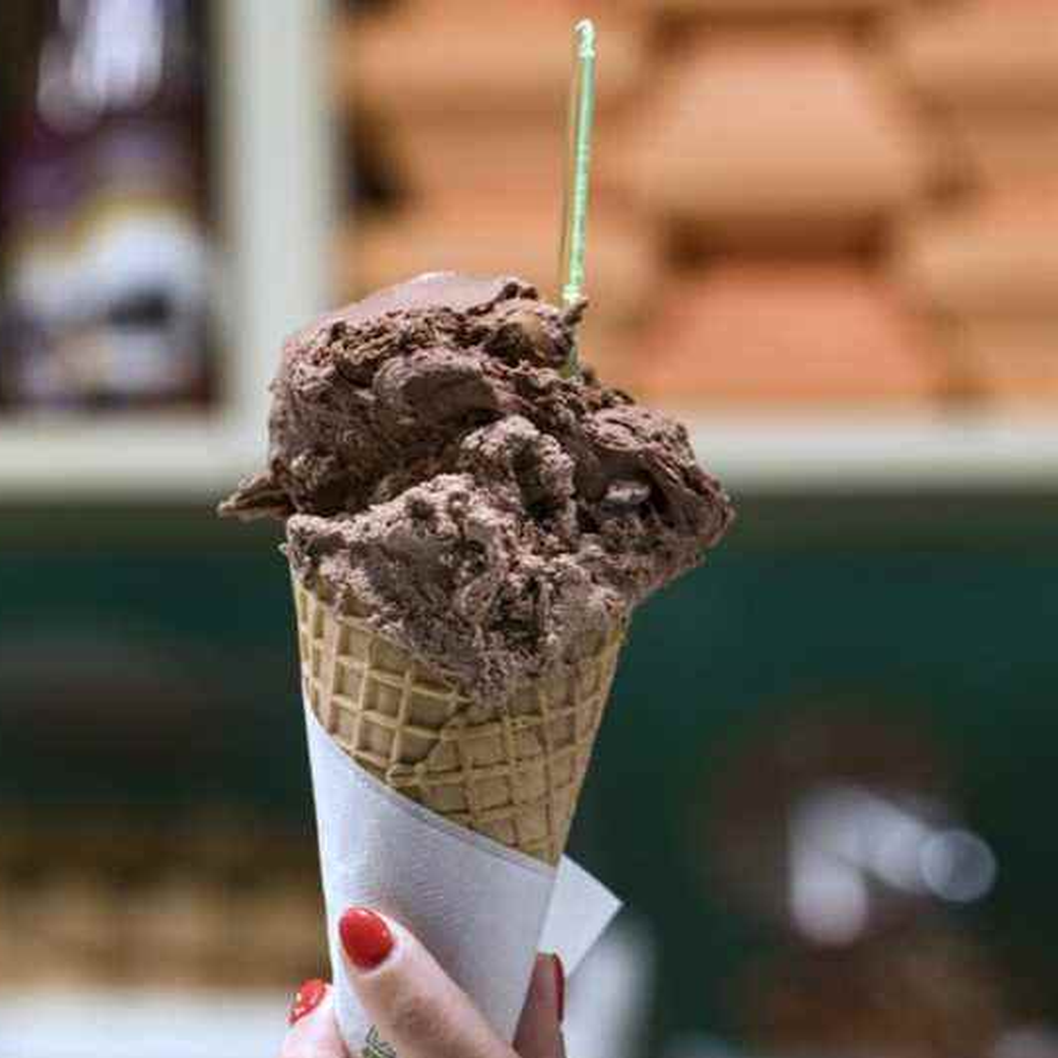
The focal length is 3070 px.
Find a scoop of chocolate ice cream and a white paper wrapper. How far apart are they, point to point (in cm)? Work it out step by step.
Scoop of chocolate ice cream: at (473, 479), depth: about 55.3 cm
White paper wrapper: at (438, 907), depth: about 55.1 cm
Difference in the image plane: about 7.7 cm
Depth difference = 55.3 - 55.1 = 0.2 cm
Total distance = sqrt(difference in the image plane^2 + depth difference^2) = sqrt(7.7^2 + 0.2^2) = 7.7 cm
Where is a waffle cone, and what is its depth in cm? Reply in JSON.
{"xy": [456, 729], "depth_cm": 55.0}
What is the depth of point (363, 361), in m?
0.56
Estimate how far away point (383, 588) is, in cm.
54.6
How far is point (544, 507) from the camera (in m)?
0.56
